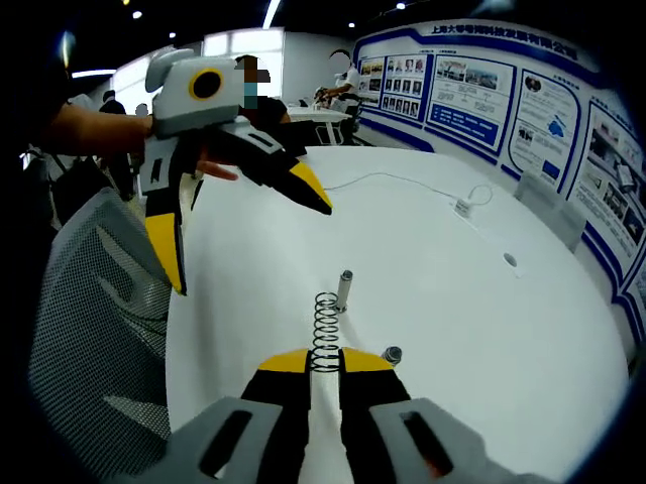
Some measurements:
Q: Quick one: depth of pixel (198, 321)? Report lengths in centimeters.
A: The distance between the lens and pixel (198, 321) is 20.5 cm.
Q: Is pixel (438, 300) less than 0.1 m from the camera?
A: no
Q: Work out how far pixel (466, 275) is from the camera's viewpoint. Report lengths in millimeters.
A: The depth of pixel (466, 275) is 288 mm.
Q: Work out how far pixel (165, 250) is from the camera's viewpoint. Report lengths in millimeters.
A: From the lens, pixel (165, 250) is about 102 mm away.
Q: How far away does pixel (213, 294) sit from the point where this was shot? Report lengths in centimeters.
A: Pixel (213, 294) has a depth from the camera of 23.4 cm.
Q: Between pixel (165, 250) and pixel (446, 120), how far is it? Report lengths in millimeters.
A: The estimated distance from pixel (165, 250) to pixel (446, 120) is 2895 mm.
